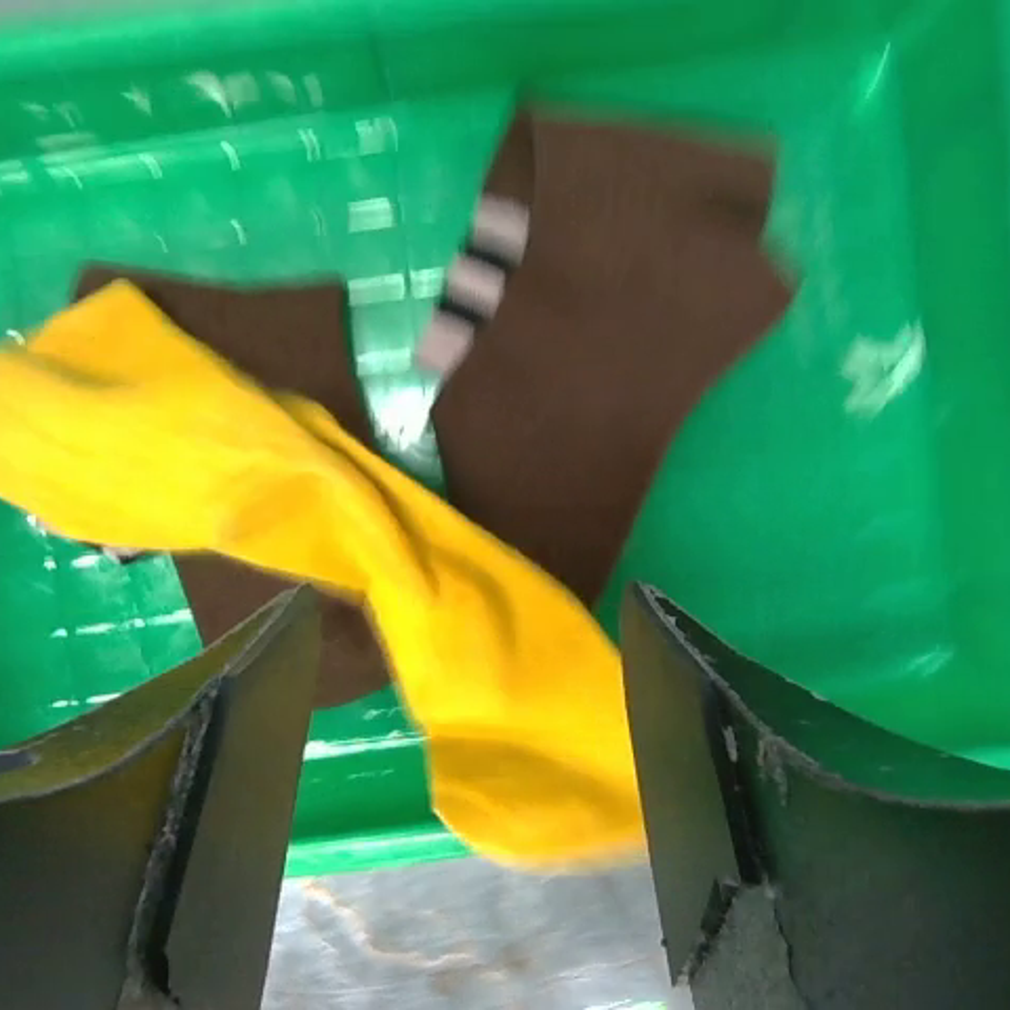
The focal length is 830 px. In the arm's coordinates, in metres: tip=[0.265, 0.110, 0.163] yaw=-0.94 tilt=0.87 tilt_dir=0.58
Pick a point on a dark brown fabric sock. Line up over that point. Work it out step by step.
Dark brown fabric sock: pixel (285, 335)
Where the gripper would land: (454, 570)
Error right in the picture ≈ -0.056 m
Error up in the picture ≈ 0.077 m
Picture right, in the arm's axes = (cos(yaw), sin(yaw)) = (cos(-0.94), sin(-0.94)) = (0.590, -0.808)
Picture up, in the arm's axes = (-sin(yaw), cos(yaw)) = (0.808, 0.590)
Move = error right × picture right + error up × picture up = -0.056 × (0.590, -0.808) + 0.077 × (0.808, 0.590) = (0.029, 0.091) m
New position = tip + move = (0.265, 0.110) + (0.029, 0.091) = (0.294, 0.201) m
Length of the move = √(0.029² + 0.091²) = 0.096 m
Lined up before the move (within 0.02 m)? 0.096 ≥ 0.02, so no
